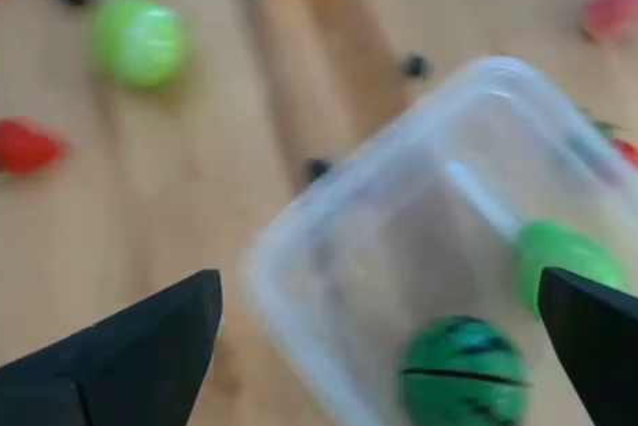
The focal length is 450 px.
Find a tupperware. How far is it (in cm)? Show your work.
Pixel: (349, 250)
Endpoints: (357, 151), (575, 394)
Span in pixels = sqrt((575 - 357)^2 + (394 - 151)^2) = 326 px
Actual span: about 18.6 cm
Depth = focal length * actual span / span in pixels = 450 * 18.6 / 326 = 25.7 cm
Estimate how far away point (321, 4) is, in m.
0.293
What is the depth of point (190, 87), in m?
0.279
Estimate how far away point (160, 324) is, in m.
0.077
